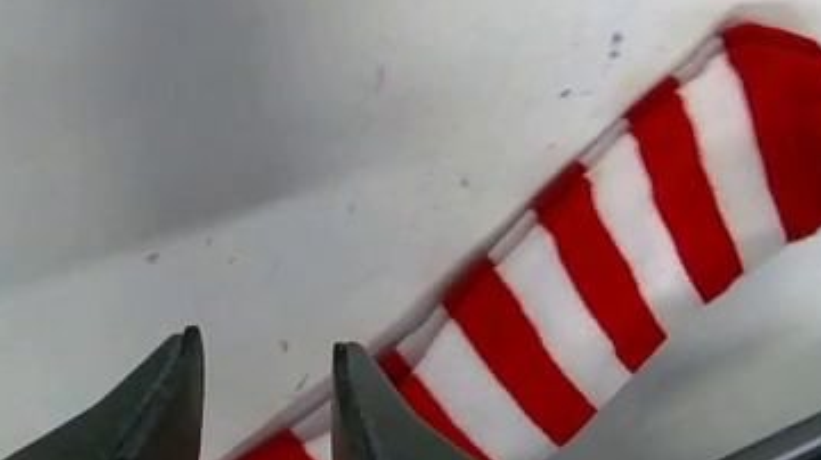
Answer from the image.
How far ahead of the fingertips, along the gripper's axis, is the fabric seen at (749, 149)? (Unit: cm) 9 cm
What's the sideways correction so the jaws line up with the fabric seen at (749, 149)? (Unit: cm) Right by 12 cm
